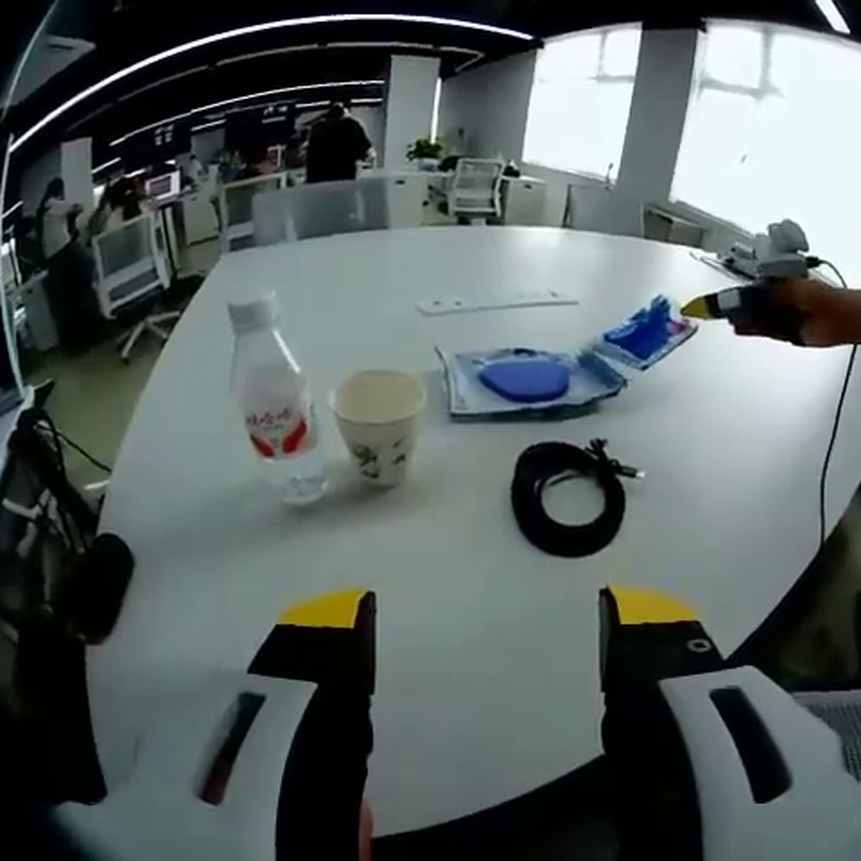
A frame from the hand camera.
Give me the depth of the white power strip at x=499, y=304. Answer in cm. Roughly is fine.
about 61 centimeters
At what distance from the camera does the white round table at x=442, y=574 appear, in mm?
about 257 millimeters
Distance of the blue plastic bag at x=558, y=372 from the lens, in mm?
about 448 millimeters
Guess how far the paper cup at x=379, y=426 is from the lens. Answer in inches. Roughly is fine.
about 10 inches
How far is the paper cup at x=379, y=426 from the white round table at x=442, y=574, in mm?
about 115 millimeters
